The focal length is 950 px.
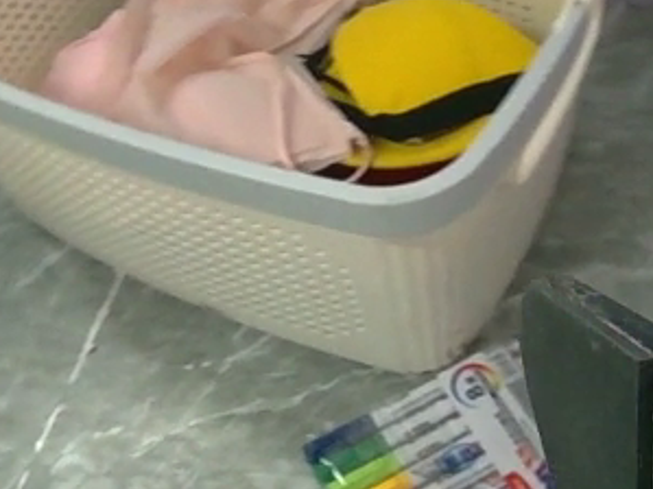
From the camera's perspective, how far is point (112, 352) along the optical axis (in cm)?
58.3

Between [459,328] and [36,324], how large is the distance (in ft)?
0.890

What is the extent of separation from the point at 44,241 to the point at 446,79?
0.299 m

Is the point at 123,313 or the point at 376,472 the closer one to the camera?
the point at 376,472

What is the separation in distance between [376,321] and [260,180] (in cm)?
12.6

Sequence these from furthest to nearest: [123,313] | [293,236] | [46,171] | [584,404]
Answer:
1. [123,313]
2. [46,171]
3. [293,236]
4. [584,404]

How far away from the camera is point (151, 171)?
1.421ft

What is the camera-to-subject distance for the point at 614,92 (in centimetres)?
63.8

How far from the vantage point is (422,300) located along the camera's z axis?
0.461 meters

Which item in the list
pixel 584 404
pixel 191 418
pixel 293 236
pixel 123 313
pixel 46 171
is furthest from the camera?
pixel 123 313

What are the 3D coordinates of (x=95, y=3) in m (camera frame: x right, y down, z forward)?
(-0.166, -0.173, 0.659)

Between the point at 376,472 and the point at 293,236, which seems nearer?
the point at 293,236

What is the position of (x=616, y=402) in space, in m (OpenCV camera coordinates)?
(0.032, 0.018, 0.110)

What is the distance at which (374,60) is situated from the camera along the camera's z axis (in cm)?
53.3

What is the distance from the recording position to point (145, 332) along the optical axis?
0.587 meters

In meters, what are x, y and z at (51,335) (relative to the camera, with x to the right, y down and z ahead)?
(-0.175, 0.057, 0.596)

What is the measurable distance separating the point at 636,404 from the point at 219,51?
49.6 cm

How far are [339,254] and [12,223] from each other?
31.0 centimetres

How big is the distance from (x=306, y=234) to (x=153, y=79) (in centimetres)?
15.7

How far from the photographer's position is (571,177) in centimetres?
60.6

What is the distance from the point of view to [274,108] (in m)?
0.524

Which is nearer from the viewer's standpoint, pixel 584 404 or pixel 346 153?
pixel 584 404

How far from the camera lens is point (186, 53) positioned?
54.6 centimetres
